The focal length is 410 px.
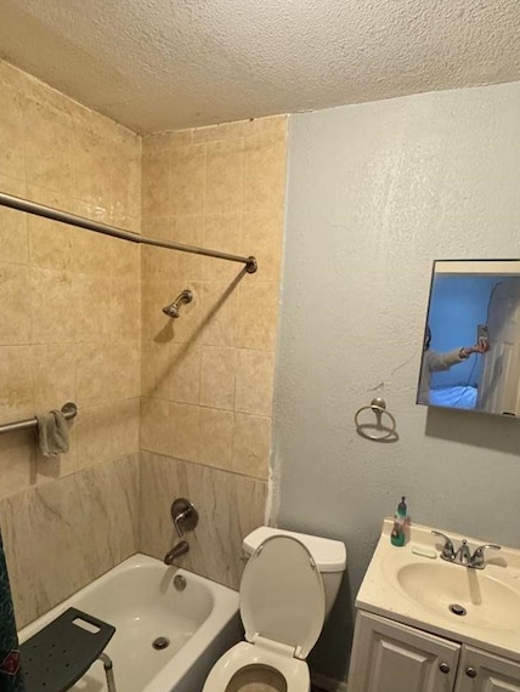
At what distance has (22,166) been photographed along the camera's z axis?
153 cm

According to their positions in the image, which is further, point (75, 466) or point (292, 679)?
point (75, 466)

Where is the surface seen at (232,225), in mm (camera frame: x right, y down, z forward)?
(-109, -490, 1786)

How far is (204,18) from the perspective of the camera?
3.82ft

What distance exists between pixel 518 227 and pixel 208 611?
2019 millimetres

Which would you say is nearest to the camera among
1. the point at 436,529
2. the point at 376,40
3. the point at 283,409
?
the point at 376,40

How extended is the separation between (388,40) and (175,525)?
2.00 metres

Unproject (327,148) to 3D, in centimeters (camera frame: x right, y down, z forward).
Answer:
(26, -72, 161)

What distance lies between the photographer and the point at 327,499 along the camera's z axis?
1.62 metres

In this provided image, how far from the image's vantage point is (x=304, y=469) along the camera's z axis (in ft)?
5.46

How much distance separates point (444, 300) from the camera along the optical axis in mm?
1358

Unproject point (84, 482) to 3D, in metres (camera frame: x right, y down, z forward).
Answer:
(-0.77, 0.61, 1.77)

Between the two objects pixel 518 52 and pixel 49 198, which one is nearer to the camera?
pixel 518 52

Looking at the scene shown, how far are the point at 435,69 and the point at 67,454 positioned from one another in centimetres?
190

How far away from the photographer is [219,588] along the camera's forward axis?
1.83m

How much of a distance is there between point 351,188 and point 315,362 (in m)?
0.66

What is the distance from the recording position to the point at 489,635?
100cm

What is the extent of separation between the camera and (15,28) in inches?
50.4

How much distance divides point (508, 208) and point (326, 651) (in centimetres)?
188

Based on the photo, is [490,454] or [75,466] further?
[75,466]

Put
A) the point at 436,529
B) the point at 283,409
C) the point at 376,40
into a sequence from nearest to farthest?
the point at 376,40 < the point at 436,529 < the point at 283,409

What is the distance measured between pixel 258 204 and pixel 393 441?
1.09 metres

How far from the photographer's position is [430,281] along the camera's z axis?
4.67ft
